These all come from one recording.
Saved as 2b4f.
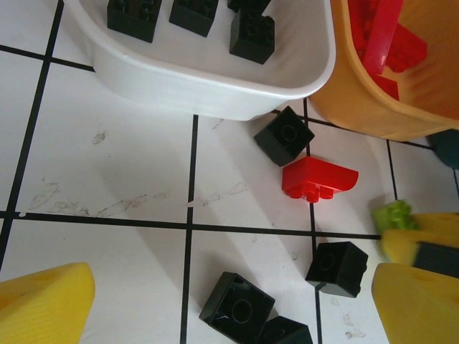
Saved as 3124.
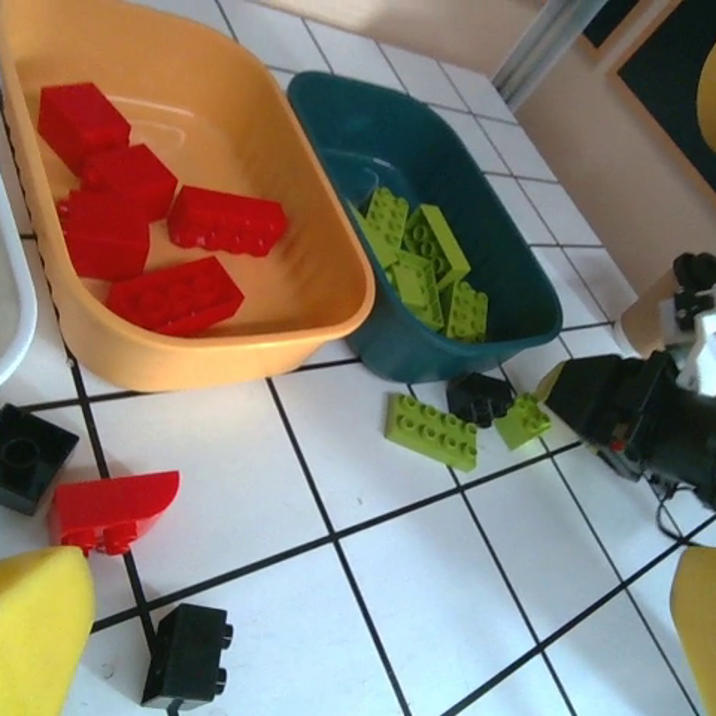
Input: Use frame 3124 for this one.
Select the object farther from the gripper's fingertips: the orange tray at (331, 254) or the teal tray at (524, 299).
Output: The teal tray.
